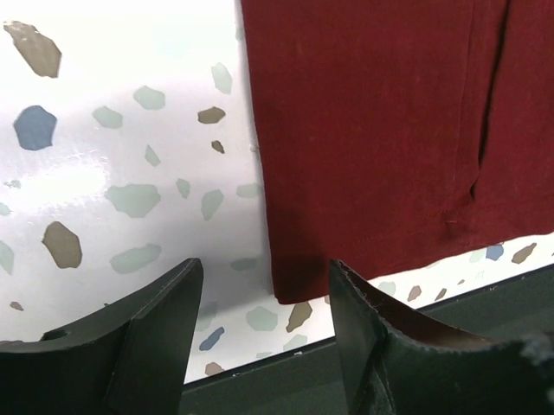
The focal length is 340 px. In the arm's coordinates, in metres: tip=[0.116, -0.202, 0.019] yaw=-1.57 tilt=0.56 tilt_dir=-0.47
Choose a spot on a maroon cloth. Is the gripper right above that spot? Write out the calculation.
Maroon cloth: at (404, 112)
Going straight down, the gripper lands at: (258, 254)
Error right in the picture ≈ 0.067 m
Error up in the picture ≈ 0.064 m
Picture right, in the arm's axes = (cos(yaw), sin(yaw)) = (cos(-1.57), sin(-1.57)) = (0.001, -1.000)
Picture up, in the arm's axes = (-sin(yaw), cos(yaw)) = (1.000, 0.001)
Move = error right * picture right + error up * picture up = 0.067 * (0.001, -1.000) + 0.064 * (1.000, 0.001) = (0.064, -0.067) m
Target = tip + move = (0.116, -0.202) + (0.064, -0.067) = (0.180, -0.269) m
Distance to move = sqrt(0.064^2 + (-0.067)^2) = 0.093 m
Lined up (within 0.02 m)? 0.093 >= 0.02, so no
